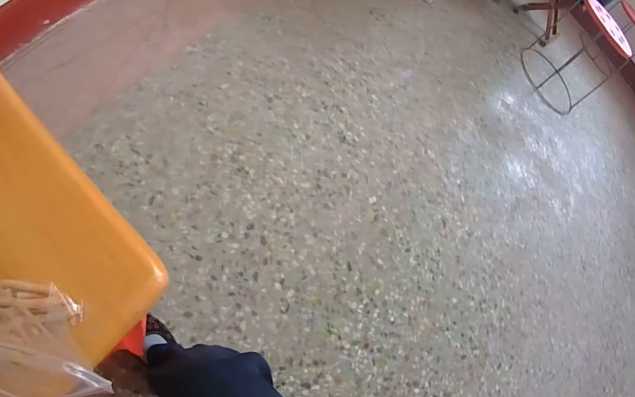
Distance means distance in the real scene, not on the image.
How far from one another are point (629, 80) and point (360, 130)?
264.8 cm

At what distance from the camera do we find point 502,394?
0.898 metres

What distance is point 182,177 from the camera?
771 millimetres

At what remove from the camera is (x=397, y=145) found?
3.349 feet

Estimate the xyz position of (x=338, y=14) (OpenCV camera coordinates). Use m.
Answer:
(0.076, -0.564, 1.127)

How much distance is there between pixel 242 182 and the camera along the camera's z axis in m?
0.821

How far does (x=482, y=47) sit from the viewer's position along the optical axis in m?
1.367

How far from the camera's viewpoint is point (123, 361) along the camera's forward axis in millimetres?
596

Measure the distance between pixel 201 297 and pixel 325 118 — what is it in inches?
20.34

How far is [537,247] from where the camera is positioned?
3.629ft

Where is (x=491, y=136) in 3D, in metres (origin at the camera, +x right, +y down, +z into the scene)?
(0.570, -0.184, 1.188)

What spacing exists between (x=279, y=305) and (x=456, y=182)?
59.8cm

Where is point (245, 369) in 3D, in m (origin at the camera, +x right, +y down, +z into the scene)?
(-0.064, 0.165, 0.348)

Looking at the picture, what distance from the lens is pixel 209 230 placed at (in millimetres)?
758

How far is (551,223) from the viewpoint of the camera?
1.183 m

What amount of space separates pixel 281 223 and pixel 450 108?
0.673 metres
